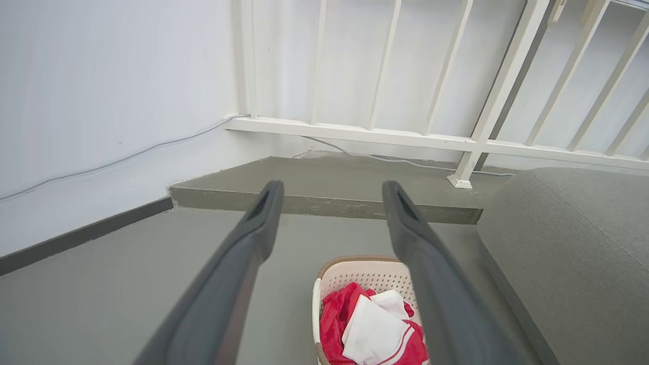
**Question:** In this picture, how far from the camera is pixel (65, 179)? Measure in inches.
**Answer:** 22.0 inches

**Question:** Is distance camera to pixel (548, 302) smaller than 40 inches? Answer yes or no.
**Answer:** yes

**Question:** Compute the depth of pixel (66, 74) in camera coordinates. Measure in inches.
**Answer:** 18.9 inches

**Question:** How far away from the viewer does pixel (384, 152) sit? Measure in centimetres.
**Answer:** 111.1 centimetres

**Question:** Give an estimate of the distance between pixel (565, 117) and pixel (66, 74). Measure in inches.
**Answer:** 60.3 inches

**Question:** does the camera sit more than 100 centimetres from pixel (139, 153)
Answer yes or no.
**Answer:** no

